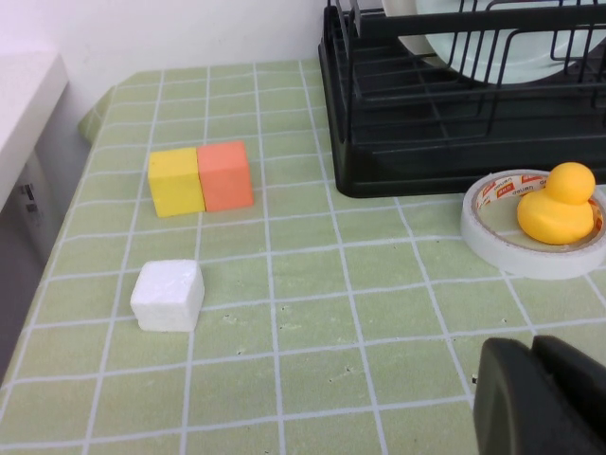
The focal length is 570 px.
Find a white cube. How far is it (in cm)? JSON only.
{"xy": [167, 298], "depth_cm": 34.0}
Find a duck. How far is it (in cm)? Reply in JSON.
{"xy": [554, 213], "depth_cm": 38.3}
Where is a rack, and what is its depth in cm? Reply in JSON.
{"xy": [418, 128], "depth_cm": 47.7}
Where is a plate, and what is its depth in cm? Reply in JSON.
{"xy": [531, 63], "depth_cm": 53.4}
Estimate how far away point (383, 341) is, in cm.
33.4
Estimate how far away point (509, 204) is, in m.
0.429
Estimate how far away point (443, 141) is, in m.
0.437
